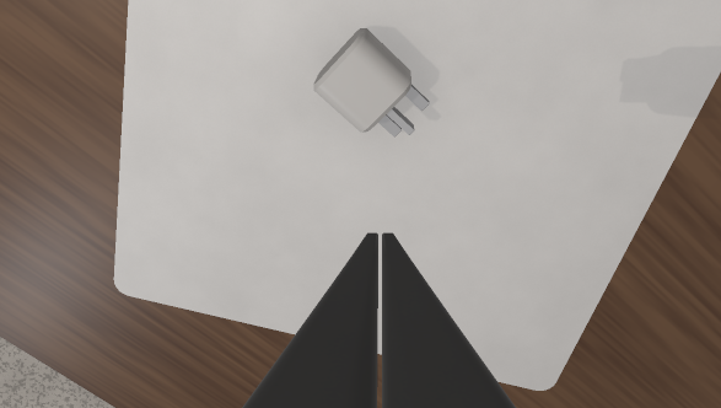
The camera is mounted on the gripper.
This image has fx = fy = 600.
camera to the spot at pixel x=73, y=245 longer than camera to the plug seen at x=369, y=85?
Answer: yes
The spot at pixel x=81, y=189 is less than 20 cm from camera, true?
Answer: no
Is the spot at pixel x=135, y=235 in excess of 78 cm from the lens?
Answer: no
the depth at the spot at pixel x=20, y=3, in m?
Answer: about 0.338 m
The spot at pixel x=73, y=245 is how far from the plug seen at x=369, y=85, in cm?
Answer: about 24.3 cm
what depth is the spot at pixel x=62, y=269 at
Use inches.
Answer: about 16.7 in
